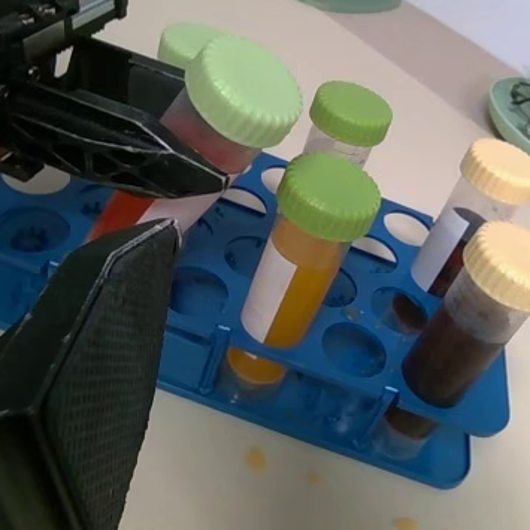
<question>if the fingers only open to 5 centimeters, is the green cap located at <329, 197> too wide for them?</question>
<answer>no</answer>
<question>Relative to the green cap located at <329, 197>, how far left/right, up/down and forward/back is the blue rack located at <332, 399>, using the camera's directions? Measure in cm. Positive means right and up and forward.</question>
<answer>0.3, -8.5, 5.4</answer>
